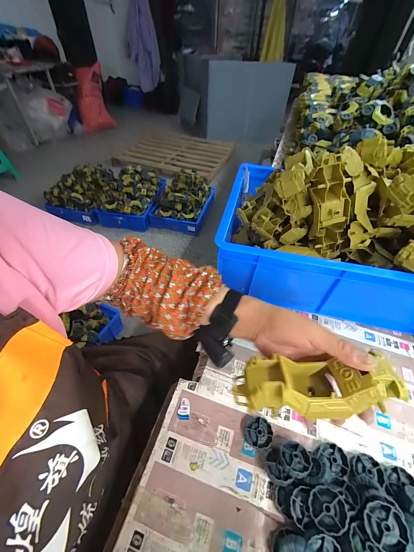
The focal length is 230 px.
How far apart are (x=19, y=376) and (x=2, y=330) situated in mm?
44

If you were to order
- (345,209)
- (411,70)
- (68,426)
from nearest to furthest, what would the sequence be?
1. (68,426)
2. (345,209)
3. (411,70)

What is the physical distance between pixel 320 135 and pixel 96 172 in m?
1.903

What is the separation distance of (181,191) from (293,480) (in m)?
1.919

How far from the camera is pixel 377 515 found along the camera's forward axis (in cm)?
25.2

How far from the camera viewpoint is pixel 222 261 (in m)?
0.438

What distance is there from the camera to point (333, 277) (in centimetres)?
40.7

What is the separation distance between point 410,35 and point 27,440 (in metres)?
2.949

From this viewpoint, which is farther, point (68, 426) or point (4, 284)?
point (68, 426)

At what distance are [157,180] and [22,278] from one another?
82.23 inches

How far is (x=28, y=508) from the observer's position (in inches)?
8.65

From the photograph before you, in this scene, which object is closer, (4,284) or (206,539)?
(4,284)

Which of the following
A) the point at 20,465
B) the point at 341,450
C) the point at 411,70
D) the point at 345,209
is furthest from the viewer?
the point at 411,70

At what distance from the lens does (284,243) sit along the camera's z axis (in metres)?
0.495

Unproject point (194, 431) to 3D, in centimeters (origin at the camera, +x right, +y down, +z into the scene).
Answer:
(-1.8, 22.8, 34.0)

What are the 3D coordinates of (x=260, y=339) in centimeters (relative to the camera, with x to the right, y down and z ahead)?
(7.0, 8.3, 30.1)

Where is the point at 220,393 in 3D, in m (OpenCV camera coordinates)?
(0.022, 0.190, 0.375)

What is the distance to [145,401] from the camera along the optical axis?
44.4cm

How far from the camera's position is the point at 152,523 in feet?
0.911

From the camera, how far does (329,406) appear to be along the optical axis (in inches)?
9.52

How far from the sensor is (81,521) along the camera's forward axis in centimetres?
26.0

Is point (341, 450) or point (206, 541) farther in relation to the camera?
point (341, 450)

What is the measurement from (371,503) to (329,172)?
0.463 m
